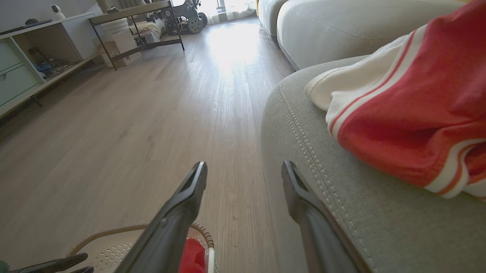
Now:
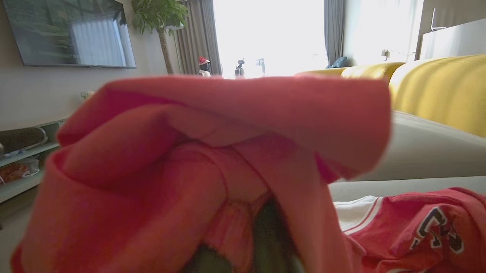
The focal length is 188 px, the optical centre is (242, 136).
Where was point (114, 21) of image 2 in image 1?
out of view
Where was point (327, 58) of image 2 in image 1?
out of view
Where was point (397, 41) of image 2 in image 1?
out of view
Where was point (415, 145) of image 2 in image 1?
[411, 11]
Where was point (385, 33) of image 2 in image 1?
out of view
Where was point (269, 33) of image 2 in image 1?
out of view
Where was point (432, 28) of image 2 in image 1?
out of view
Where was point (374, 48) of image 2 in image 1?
out of view
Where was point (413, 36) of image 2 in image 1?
out of view
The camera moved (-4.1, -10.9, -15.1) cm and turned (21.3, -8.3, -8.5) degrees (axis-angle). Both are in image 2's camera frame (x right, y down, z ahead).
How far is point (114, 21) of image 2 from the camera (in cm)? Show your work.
Match in image 1: out of view, so can't triangulate
Depth by eye ≈ 226.9 cm
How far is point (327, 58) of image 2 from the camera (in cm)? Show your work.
Match in image 1: out of view, so can't triangulate
Depth by eye ≈ 356.2 cm
